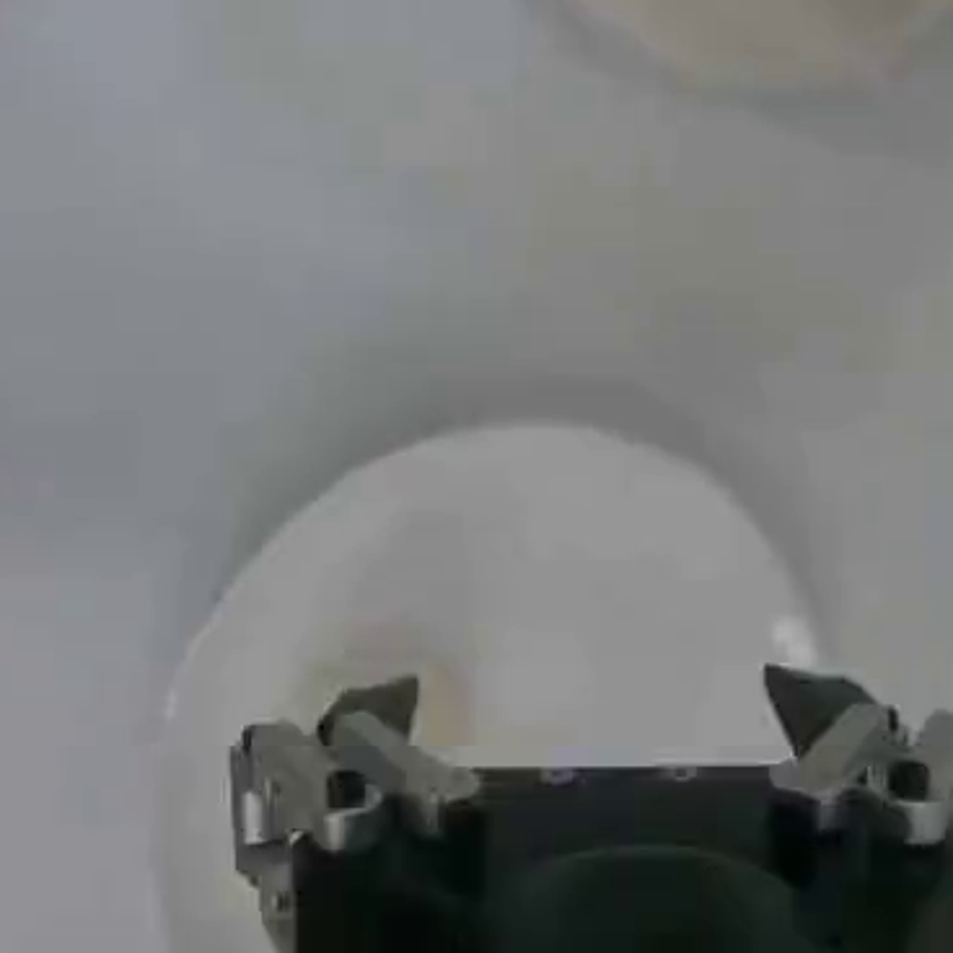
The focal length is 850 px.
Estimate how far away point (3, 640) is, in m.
0.313
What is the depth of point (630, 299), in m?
0.399
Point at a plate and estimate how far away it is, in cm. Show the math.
Location: (526, 596)
Edge pixels: (169, 753), (765, 542)
Span in the image = sqrt((765 - 169)**2 + (753 - 542)**2) = 632 px
Real span ~ 27.2 cm
Depth = focal length * real span / span in the image = 850 * 27.2 / 632 = 36.6 cm
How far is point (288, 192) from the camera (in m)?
0.341
